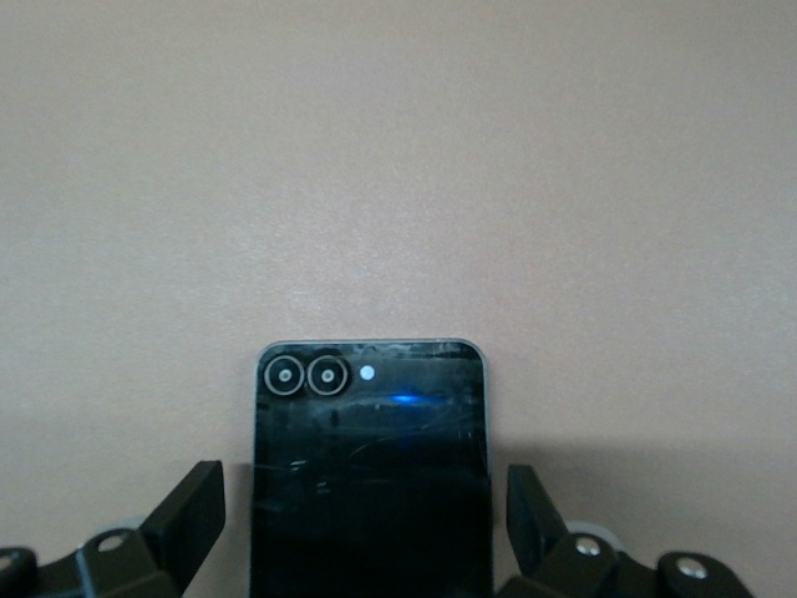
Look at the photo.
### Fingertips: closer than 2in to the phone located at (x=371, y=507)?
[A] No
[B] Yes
[B] Yes

